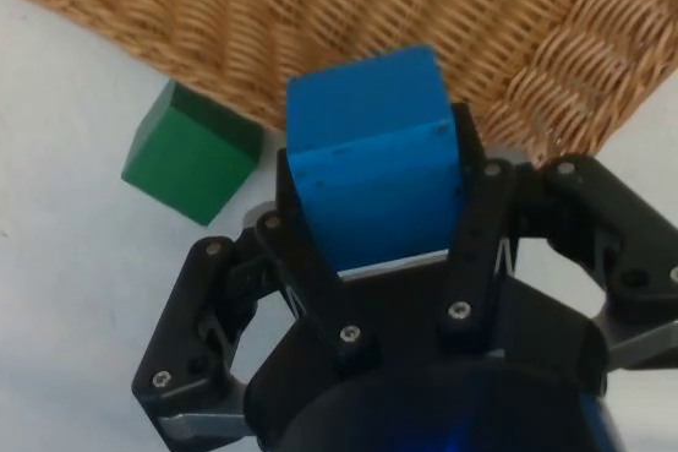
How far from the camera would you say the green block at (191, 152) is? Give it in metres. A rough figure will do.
0.35 m
